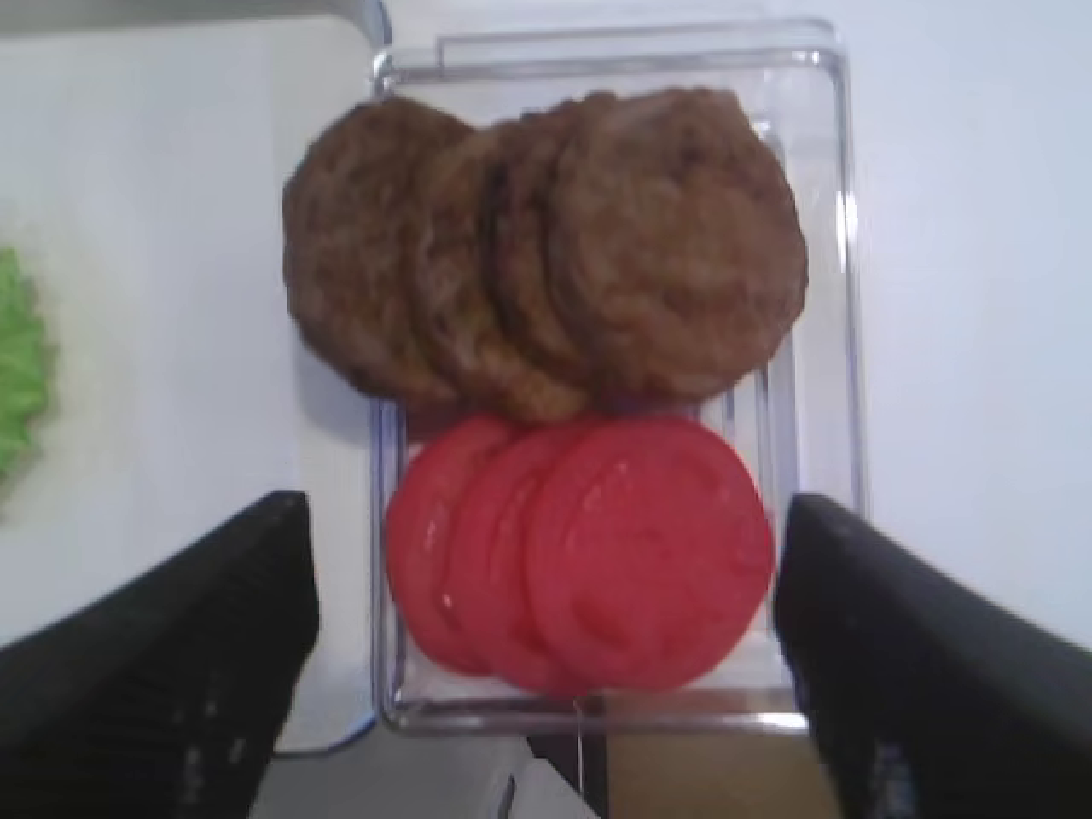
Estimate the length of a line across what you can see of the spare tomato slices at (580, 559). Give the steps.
Physical size ≈ 7.4 cm
Edges: (580, 422), (580, 693)
Size in pixels = 693 - 422 = 271 px
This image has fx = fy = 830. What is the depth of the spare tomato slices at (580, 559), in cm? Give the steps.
Distance from the camera = focal length · physical size / size in pixels = 830 · 7.4 / 271 = 22.7 cm
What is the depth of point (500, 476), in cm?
22.9
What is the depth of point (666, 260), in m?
0.221
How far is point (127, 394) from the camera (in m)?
0.280
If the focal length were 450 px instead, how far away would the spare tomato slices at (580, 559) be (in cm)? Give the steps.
Distance from the camera = focal length · physical size / size in pixels = 450 · 7.4 / 271 = 12.3 cm
